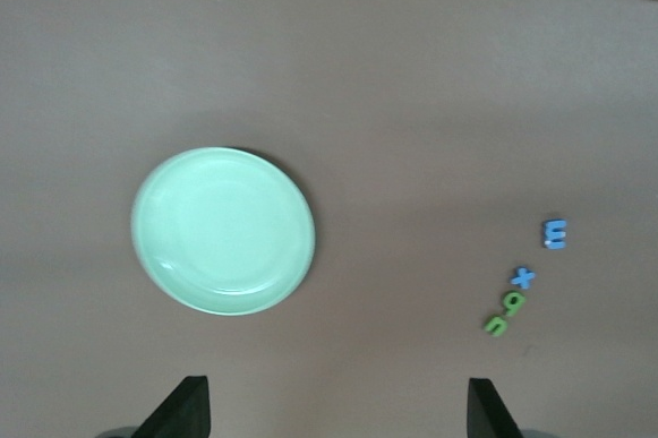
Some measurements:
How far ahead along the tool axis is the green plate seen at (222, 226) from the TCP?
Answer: The green plate seen at (222, 226): 0.360 meters.
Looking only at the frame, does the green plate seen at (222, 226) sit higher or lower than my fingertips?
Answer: The green plate seen at (222, 226) is higher in the frame.
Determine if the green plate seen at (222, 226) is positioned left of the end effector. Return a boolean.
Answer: True
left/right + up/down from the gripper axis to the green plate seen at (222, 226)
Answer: It's 0.160 meters left and 0.043 meters up in the gripper's frame.
